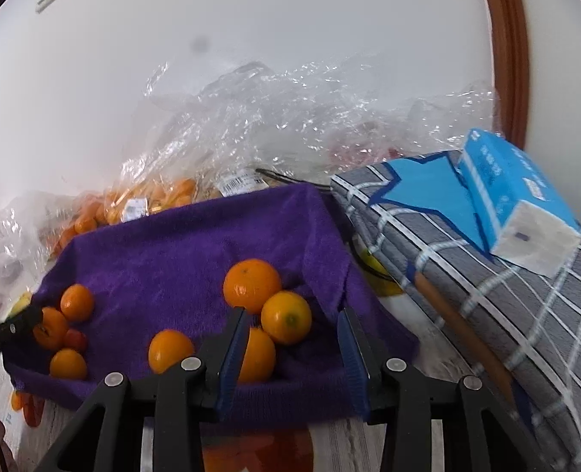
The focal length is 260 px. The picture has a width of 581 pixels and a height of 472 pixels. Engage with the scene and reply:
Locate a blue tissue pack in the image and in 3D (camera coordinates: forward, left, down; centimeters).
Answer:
(511, 209), at (13.7, -15.6, -2.1)

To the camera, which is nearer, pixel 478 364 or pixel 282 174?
pixel 478 364

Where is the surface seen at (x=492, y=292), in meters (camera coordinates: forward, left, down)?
(0.116, -0.116, 0.031)

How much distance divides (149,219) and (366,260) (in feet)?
0.787

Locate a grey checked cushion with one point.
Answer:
(524,299)

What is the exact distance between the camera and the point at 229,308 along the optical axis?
195 millimetres

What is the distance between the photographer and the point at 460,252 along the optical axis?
15.1 centimetres

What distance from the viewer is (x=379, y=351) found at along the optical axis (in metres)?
0.086

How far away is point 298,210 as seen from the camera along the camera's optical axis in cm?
25.5

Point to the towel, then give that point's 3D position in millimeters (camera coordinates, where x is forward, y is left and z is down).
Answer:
(203, 248), at (260, 89, 12)

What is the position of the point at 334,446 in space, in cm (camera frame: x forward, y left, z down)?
(10.8, -2.4, 11.5)

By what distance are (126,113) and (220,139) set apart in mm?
185

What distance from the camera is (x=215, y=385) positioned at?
6.9 centimetres

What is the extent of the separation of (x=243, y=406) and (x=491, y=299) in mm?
145

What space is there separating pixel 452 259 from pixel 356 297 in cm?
6.7

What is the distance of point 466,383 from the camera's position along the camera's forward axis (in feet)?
0.201

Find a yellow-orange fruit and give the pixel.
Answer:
(286, 317)

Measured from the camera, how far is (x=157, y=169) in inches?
14.00

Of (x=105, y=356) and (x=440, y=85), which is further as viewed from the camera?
(x=440, y=85)

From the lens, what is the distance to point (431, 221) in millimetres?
183
